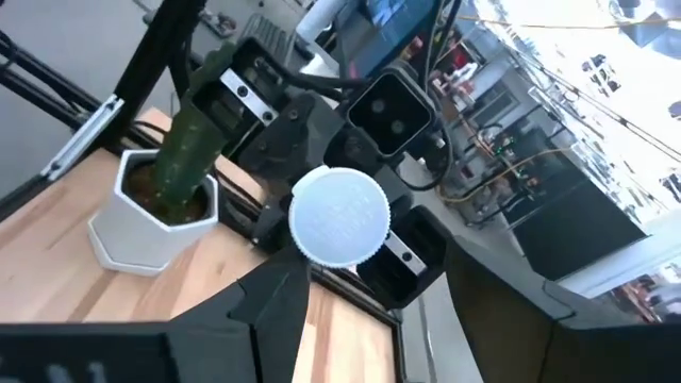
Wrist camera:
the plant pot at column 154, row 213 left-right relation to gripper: left
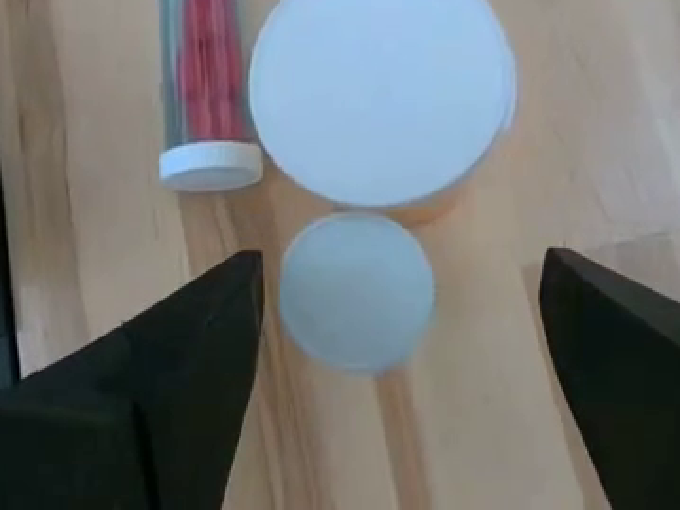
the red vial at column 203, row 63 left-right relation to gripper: left
